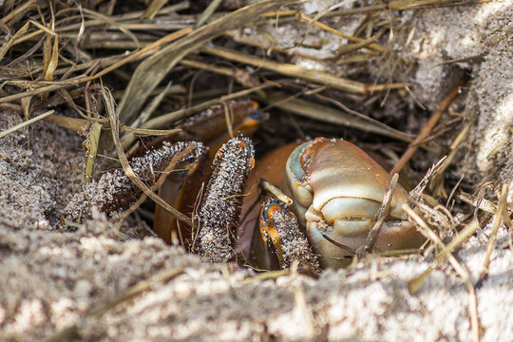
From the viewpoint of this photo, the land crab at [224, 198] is 25.7 centimetres away.
